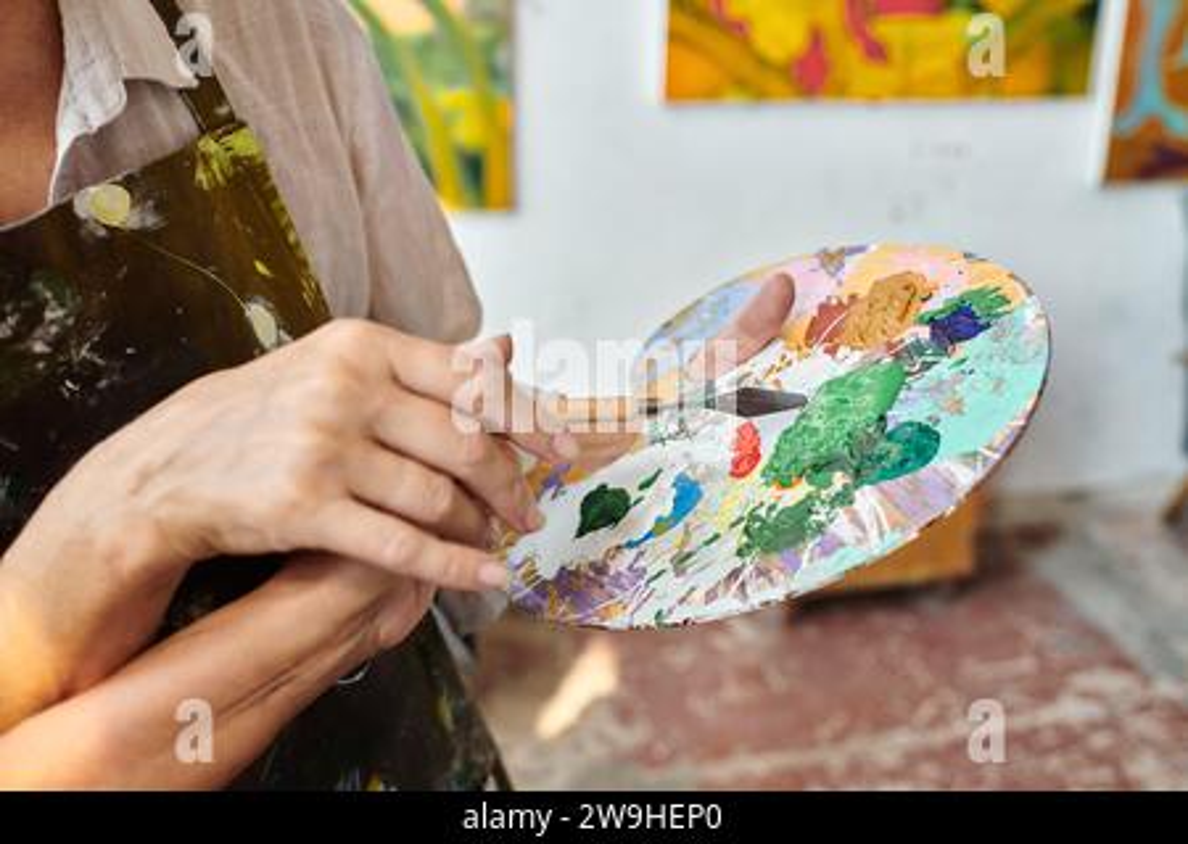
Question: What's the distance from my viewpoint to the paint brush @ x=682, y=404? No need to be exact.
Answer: approx. 75cm

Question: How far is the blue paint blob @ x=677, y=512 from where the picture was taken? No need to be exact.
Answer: approx. 70cm

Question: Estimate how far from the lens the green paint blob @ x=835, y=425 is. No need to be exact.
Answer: approx. 68cm

